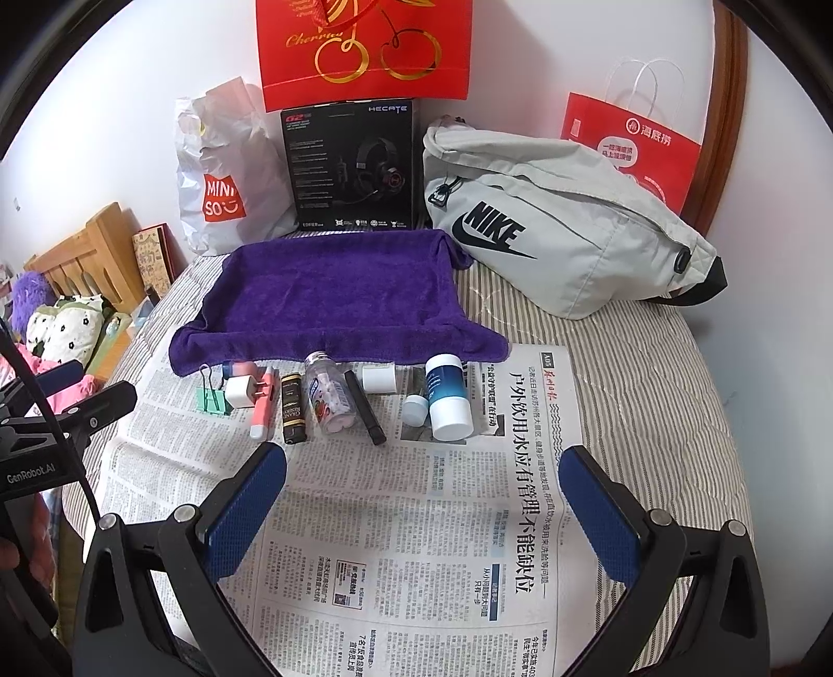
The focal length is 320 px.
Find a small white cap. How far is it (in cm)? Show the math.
Pixel: (415, 408)
Endpoints: (410, 425), (420, 395)
Size in the image = √((420 − 410)² + (425 − 395)²) = 32 px
Real size ≈ 2.9 cm
Depth = focal length × real size / size in the image = 320 × 2.9 / 32 = 29.0 cm
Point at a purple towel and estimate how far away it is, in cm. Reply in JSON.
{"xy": [360, 297], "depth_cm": 40.1}
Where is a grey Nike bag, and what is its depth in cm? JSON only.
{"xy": [545, 212], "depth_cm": 33.4}
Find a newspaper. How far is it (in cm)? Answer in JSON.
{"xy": [409, 555], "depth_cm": 21.0}
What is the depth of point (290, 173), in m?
0.442
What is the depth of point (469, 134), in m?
0.362
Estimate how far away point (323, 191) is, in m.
0.470
